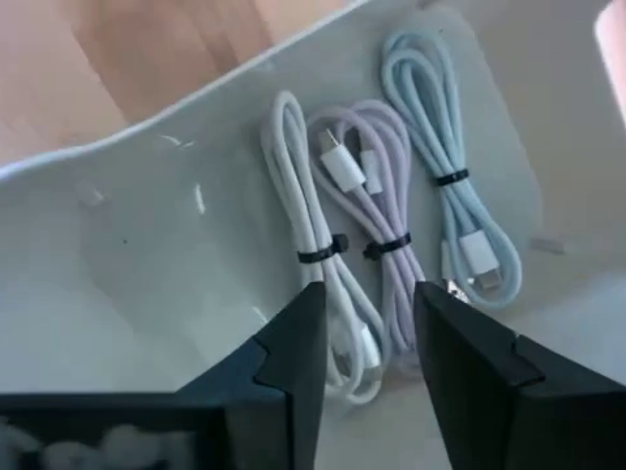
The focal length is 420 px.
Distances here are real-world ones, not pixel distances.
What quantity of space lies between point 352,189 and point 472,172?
2.56 inches

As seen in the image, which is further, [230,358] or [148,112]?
[148,112]

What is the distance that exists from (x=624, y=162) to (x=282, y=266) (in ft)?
0.435

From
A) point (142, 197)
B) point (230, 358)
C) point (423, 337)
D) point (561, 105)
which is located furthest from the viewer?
point (561, 105)

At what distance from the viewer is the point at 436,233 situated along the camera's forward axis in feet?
0.562

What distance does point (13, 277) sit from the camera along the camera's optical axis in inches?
4.89

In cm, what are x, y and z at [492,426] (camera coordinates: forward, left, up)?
(6.4, -2.8, -3.0)

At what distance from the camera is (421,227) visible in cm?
16.9

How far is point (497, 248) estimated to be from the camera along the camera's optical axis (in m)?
0.166

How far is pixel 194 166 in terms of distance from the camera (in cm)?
13.7

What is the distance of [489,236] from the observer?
16.5cm

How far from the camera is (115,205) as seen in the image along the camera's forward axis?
0.131 metres

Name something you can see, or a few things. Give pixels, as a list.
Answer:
- white cable (312, 248)

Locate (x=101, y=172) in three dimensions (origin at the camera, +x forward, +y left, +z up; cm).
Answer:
(12.9, 6.2, 1.8)

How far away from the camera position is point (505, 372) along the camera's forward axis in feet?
0.200

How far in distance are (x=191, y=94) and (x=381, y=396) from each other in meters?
0.124

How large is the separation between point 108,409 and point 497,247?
0.524ft

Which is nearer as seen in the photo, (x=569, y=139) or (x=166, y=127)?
(x=166, y=127)
